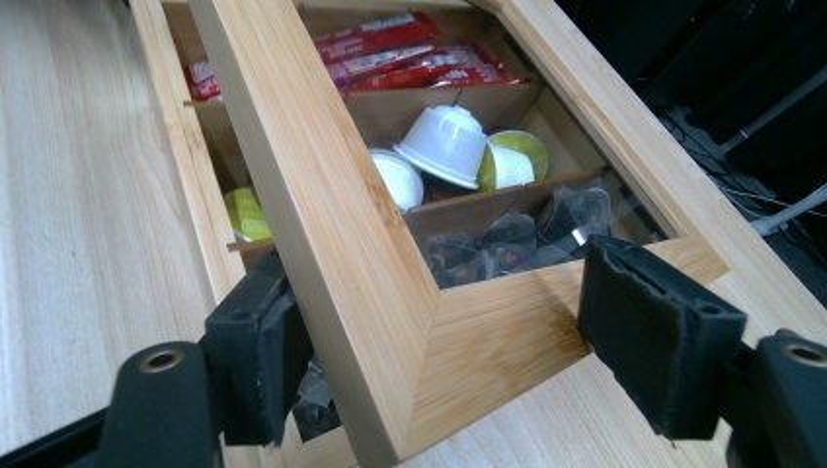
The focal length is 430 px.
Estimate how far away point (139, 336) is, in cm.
18.6
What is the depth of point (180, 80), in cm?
17.4
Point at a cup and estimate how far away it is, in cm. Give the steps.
Location: (443, 143)
Edge pixels: (412, 127), (483, 155)
Apparent span = sqrt((483 - 412)^2 + (155 - 127)^2) = 76 px
Real span: about 4.1 cm
Distance from the camera = focal length * real span / apparent span = 430 * 4.1 / 76 = 23.2 cm
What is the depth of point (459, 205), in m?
0.20
